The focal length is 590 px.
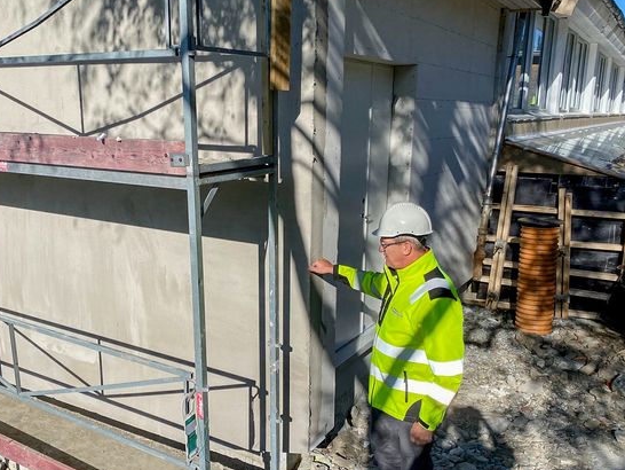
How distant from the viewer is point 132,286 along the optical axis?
15.4ft

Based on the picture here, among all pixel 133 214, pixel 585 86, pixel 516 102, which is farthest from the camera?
pixel 585 86

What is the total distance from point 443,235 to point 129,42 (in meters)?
4.03

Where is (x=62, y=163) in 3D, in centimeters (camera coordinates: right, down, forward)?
(-139, -40, 327)

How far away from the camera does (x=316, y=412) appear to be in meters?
4.25

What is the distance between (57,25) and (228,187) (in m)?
1.93

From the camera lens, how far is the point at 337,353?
4.83m

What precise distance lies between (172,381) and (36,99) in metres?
2.85

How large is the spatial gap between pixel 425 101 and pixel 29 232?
12.7ft

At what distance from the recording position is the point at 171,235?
14.4 ft

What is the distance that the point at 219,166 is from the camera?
3.17 m

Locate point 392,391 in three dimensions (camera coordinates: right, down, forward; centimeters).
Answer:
(47, 92, 347)

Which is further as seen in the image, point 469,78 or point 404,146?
point 469,78

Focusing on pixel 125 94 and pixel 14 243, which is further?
pixel 14 243

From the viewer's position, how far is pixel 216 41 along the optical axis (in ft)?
12.6

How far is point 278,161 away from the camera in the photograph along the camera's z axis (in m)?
3.83

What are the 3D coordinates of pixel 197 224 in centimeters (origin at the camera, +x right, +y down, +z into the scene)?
(-59, -6, 302)

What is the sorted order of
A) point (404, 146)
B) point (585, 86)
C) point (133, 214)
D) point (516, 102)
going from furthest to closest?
1. point (585, 86)
2. point (516, 102)
3. point (404, 146)
4. point (133, 214)

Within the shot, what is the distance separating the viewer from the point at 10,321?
393 centimetres

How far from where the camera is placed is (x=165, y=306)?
454cm

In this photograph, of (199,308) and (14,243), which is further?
(14,243)

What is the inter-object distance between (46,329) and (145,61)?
6.41 feet

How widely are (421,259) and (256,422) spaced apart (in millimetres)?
1883
